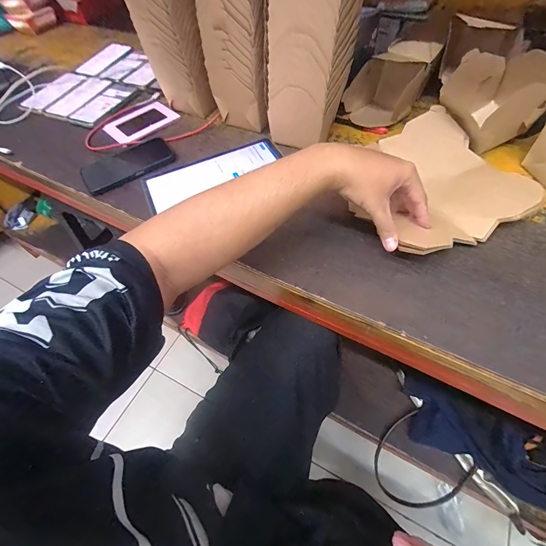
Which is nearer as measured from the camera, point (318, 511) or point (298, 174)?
point (298, 174)

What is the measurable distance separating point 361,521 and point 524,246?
44.0 centimetres

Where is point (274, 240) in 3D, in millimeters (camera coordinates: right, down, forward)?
(3, -49, 455)

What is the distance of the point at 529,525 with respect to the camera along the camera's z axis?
0.719 m

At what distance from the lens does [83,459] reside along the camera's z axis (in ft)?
0.657

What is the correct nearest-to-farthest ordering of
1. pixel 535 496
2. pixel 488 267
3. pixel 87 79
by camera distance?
pixel 488 267
pixel 535 496
pixel 87 79

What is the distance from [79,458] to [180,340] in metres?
1.097

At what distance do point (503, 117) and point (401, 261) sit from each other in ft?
0.935

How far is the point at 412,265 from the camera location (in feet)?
1.381

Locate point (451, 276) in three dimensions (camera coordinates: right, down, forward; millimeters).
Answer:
(238, 4, 406)

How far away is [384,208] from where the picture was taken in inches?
14.48

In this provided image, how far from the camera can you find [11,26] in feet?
2.973

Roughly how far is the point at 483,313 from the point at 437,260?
0.284 ft

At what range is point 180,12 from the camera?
0.497m

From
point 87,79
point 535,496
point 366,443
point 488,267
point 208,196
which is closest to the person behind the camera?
point 208,196

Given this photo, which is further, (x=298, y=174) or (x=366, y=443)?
(x=366, y=443)

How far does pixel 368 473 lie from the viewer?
2.943 ft

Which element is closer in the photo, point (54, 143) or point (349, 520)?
point (349, 520)

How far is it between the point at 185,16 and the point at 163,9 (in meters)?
0.034

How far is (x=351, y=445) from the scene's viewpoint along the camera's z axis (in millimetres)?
923

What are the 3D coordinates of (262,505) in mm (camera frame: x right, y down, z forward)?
(-12, 278, 364)

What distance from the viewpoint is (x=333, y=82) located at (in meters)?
0.465

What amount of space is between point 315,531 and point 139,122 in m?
0.779
